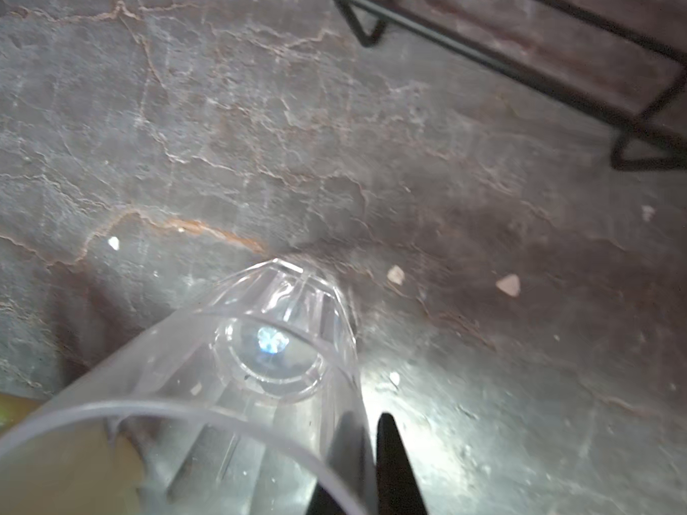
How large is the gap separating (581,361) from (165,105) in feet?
0.717

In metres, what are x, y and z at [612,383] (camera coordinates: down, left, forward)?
(0.049, -0.112, 0.138)

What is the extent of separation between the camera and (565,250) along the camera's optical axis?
0.450ft

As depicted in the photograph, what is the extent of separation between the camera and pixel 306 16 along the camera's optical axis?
0.151 m

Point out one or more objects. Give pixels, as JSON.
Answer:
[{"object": "clear glass", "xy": [248, 366]}]

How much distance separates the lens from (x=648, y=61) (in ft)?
0.410

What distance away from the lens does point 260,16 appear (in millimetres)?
155

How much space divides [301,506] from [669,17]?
248 millimetres

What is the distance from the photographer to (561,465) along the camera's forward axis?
144 millimetres

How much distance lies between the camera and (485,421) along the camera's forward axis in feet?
0.489

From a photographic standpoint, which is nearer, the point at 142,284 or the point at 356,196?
the point at 356,196

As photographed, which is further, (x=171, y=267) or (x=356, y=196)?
(x=171, y=267)

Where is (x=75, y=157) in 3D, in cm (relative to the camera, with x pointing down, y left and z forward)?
(-4.8, 13.8, 18.0)

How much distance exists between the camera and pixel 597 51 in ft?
0.420

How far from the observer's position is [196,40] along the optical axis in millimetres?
162

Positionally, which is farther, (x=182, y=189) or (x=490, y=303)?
(x=182, y=189)

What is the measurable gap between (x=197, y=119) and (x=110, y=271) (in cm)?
8.6

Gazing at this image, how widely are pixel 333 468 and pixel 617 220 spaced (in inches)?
5.49
